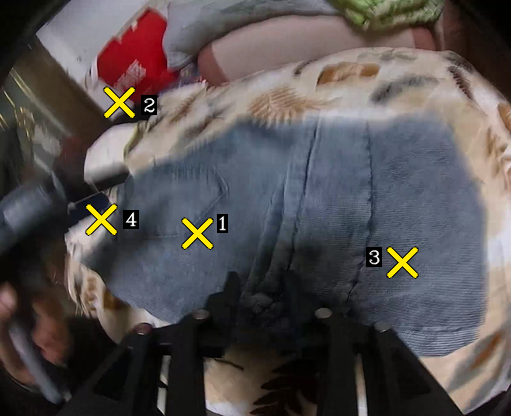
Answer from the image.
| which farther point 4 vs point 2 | Point 2 |
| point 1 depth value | 173 millimeters |
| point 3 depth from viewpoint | 99 millimeters |
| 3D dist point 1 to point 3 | 165 millimeters |
